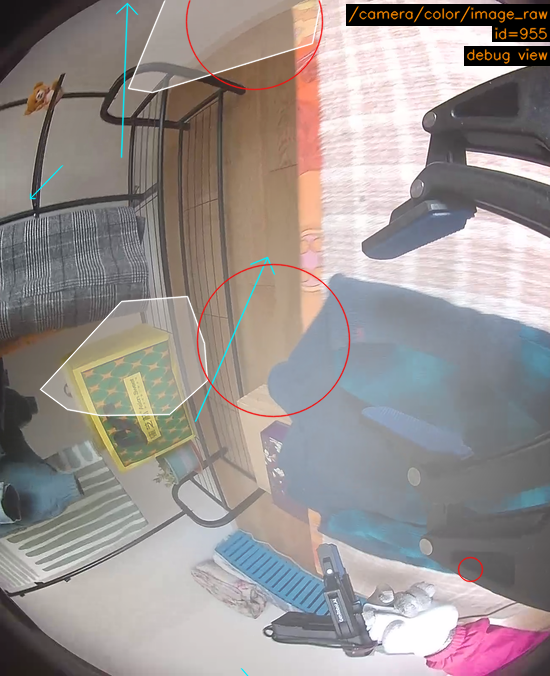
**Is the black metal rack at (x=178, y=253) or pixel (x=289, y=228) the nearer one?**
pixel (x=289, y=228)

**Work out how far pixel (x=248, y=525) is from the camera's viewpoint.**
about 1.455 meters

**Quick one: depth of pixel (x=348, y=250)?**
about 0.199 meters

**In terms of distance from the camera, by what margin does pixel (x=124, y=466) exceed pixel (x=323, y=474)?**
about 0.288 meters

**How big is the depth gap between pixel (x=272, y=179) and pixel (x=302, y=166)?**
about 0.388 meters

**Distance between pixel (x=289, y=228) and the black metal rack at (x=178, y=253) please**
about 0.489 meters

